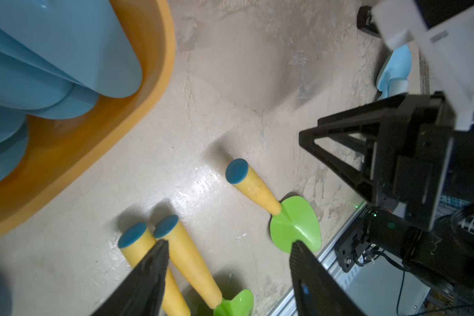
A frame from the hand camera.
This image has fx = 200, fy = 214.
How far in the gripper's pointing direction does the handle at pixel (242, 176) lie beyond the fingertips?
3.7 inches.
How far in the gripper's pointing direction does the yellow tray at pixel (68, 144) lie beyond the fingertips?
2.2 inches.
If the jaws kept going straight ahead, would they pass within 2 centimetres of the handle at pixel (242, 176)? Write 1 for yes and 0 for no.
0
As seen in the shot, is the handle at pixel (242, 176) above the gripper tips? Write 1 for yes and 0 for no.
1.
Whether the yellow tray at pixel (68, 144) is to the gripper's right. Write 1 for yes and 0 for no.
0
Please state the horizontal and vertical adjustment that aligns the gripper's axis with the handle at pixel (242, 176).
0.4 inches right, then 1.2 inches down.
